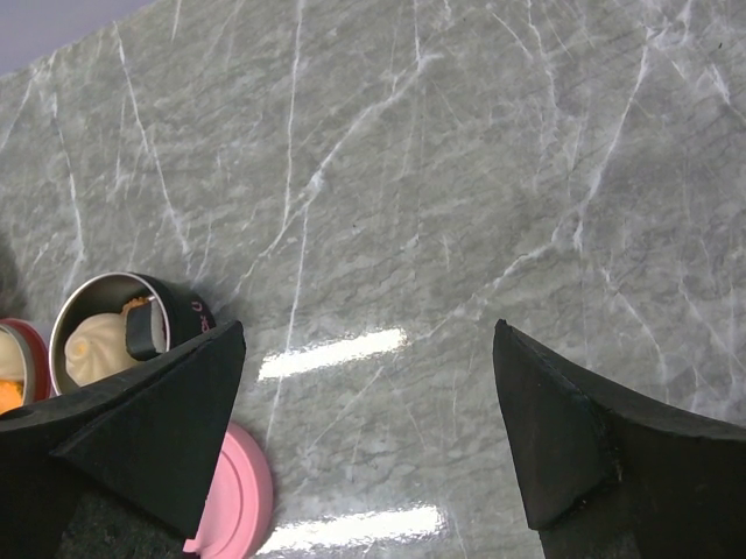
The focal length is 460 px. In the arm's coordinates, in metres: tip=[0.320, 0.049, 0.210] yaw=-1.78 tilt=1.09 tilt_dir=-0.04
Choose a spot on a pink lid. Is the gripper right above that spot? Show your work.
Pink lid: pixel (237, 515)
Where the gripper would land: (461, 352)
Offset right in the image ≈ -0.170 m
Offset up in the image ≈ -0.123 m
Image right, in the arm's axes = (cos(yaw), sin(yaw)) = (cos(-1.78), sin(-1.78)) = (-0.208, -0.978)
Image up, in the arm's axes = (-sin(yaw), cos(yaw)) = (0.978, -0.208)
Move = offset right · image right + offset up · image up = -0.170 · (-0.208, -0.978) + (-0.123) · (0.978, -0.208) = (-0.085, 0.192) m
New position = tip + move = (0.320, 0.049) + (-0.085, 0.192) = (0.235, 0.241) m
Distance to move = √((-0.085)² + 0.192²) = 0.210 m
Lined up (within 0.02 m)? 0.210 ≥ 0.02, so no
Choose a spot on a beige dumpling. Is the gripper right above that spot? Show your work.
Beige dumpling: pixel (97, 355)
Where the gripper would land: (461, 352)
Offset right in the image ≈ -0.252 m
Offset up in the image ≈ -0.004 m
Image right, in the arm's axes = (cos(yaw), sin(yaw)) = (cos(-1.78), sin(-1.78)) = (-0.208, -0.978)
Image up, in the arm's axes = (-sin(yaw), cos(yaw)) = (0.978, -0.208)
Move = offset right · image right + offset up · image up = -0.252 · (-0.208, -0.978) + (-0.004) · (0.978, -0.208) = (0.049, 0.247) m
New position = tip + move = (0.320, 0.049) + (0.049, 0.247) = (0.369, 0.296) m
Distance to move = √(0.049² + 0.247²) = 0.252 m
Lined up (within 0.02 m)? 0.252 ≥ 0.02, so no
